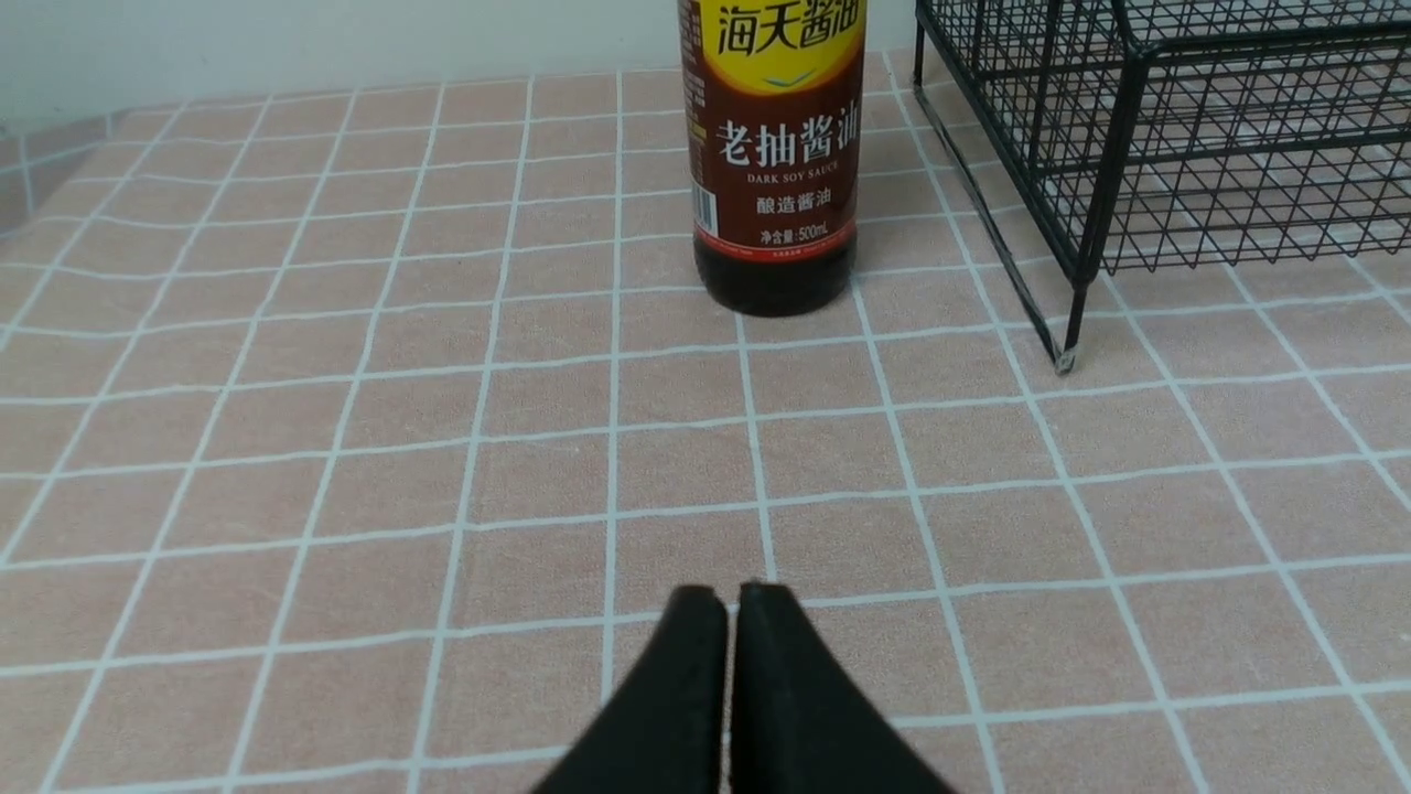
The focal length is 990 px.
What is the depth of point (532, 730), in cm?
27.3
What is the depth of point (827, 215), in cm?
37.6
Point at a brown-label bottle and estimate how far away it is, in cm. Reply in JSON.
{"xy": [771, 165], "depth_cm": 35.4}
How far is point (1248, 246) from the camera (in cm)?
42.6
